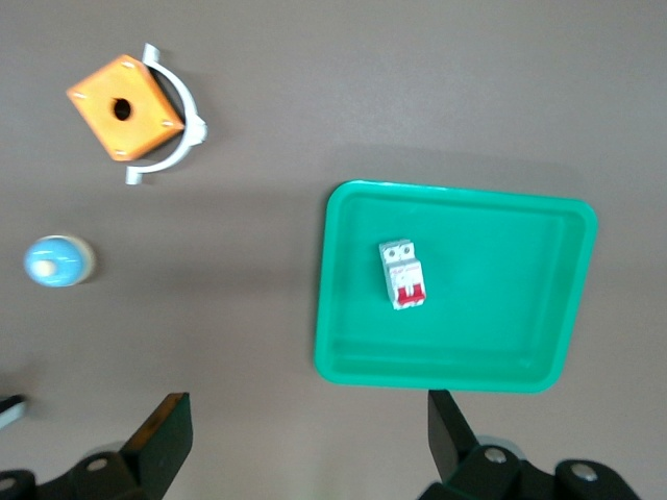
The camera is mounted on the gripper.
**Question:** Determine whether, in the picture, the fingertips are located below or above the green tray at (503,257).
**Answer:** Below.

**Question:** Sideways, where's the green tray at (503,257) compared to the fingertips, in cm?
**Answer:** Right: 23.0 centimeters.

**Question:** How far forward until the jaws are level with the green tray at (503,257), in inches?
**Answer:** 14.0 inches.

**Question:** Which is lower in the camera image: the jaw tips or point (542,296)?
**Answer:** The jaw tips.

